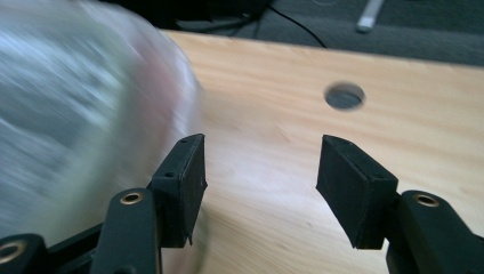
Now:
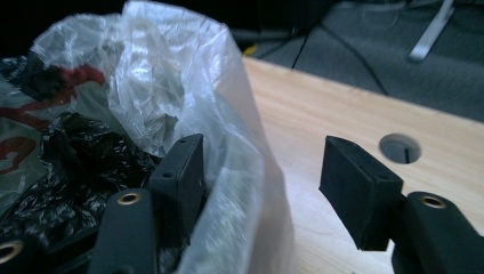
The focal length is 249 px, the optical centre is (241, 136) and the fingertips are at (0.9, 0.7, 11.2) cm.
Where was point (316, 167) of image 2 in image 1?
[265, 128]
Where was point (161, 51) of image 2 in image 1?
out of view
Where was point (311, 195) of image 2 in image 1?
[261, 156]
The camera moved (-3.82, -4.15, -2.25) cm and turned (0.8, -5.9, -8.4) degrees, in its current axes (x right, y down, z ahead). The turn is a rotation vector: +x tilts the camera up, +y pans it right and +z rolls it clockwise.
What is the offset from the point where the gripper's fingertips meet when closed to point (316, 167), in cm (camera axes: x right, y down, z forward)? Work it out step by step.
In image 1: (265, 128)
Lens distortion: small
Without the rotation = (265, 128) rotated by (-0.8, 5.9, 8.4) degrees = (292, 137)
Disparity in y = 137 - 167 = -30 px
Pixels from centre = 137 - 136 = 1 px
Depth = (focal length * move down - pixels from centre * move ahead) / disparity = (249 * (-4.15) - 1 * (-2.25)) / (-30) = (-1033.35 - (-2.25)) / (-30) = -1031.1 / (-30) = 34.4 cm
Right of the camera = (x - centre x) * depth / focal length = (316 - 241) * 34.4 / 249 = 10.4 cm
Down from the camera = (y - centre y) * depth / focal length = (167 - 136) * 34.4 / 249 = 4.3 cm
Offset = (right, down, depth) - fingertips = (10.4, 4.3, 34.4) - (0.9, 0.7, 11.2) = (9.5, 3.6, 23.2) cm
Between the fingers? no
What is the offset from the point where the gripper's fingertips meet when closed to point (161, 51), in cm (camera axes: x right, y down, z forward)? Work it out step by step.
In image 1: out of view, so can't triangulate
Depth ≈ 17.6 cm
Right of the camera = (x - centre x) * depth / focal length = (161 - 241) * 17.6 / 249 = -5.7 cm
Down from the camera = (y - centre y) * depth / focal length = (51 - 136) * 17.6 / 249 = -6.0 cm
Offset = (right, down, depth) - fingertips = (-5.7, -6.0, 17.6) - (0.9, 0.7, 11.2) = (-6.6, -6.7, 6.4) cm
Between the fingers? no
